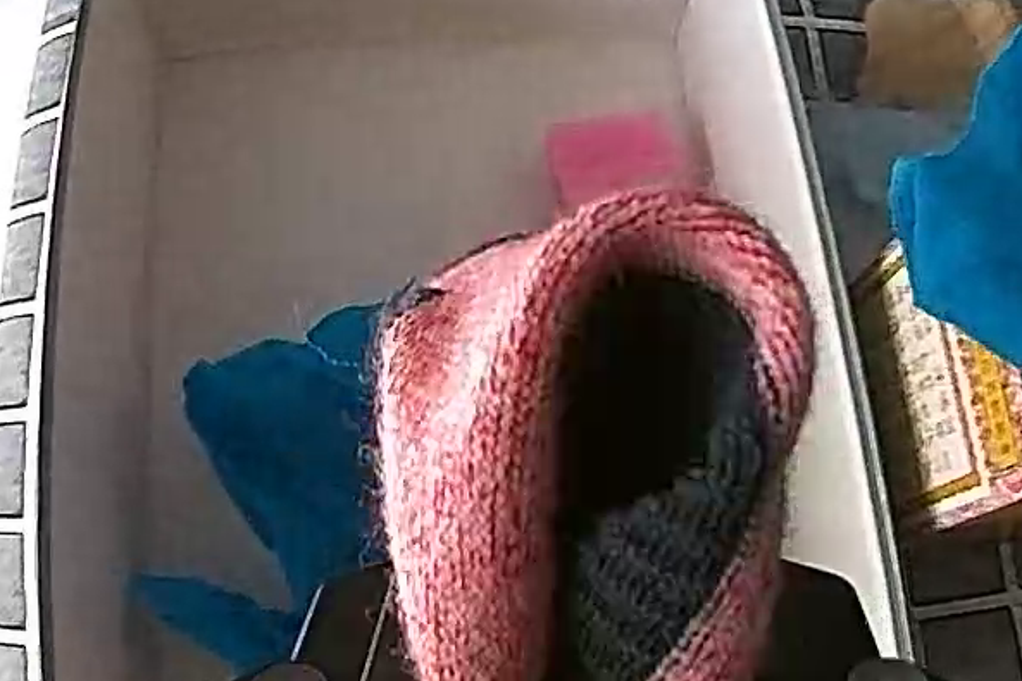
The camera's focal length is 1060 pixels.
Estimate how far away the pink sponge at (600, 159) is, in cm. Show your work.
Actual size ≈ 4.9 cm
Edge pixels: (548, 169), (689, 144)
Size in pixels = √((689 - 548)² + (169 - 144)²) = 143 px
Depth = focal length · actual size / size in pixels = 1060 · 4.9 / 143 = 36.3 cm
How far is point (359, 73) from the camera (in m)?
0.380
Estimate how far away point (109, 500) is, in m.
0.263
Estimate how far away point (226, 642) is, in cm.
26.7
